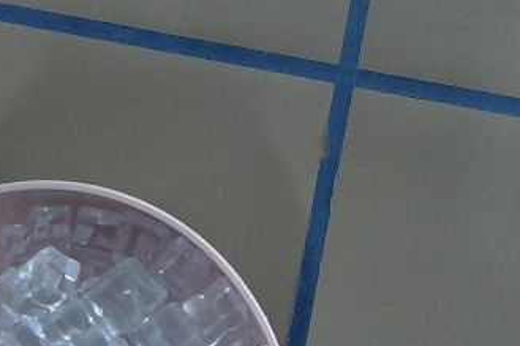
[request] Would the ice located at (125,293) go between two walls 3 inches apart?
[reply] Yes
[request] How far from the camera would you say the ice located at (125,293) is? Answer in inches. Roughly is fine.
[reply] 13 inches
